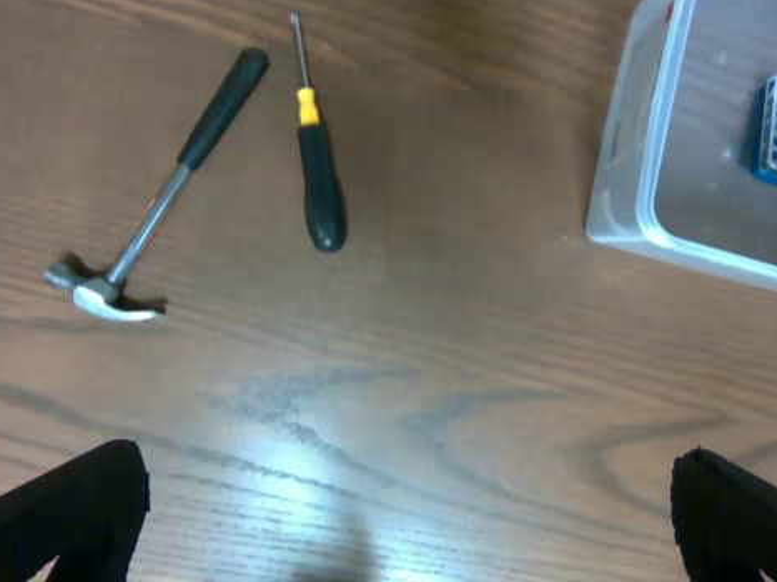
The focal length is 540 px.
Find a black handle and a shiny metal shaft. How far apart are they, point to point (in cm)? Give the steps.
Black handle: at (250, 65), depth ~ 32.5 cm
Shiny metal shaft: at (172, 188), depth ~ 32.5 cm
Gap in the image plane ~ 8.8 cm
Depth gap = 32.5 - 32.5 = 0.0 cm
Straight-line distance = sqrt(gap in the image plane**2 + depth gap**2) = sqrt(8.8**2 + 0.0**2) = 8.8 cm
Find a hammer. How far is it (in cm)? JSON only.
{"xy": [95, 285], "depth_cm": 31.1}
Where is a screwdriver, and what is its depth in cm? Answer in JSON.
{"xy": [325, 200], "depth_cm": 32.2}
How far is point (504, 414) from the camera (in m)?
0.343
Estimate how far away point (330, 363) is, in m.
0.334
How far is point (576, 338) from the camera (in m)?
0.348
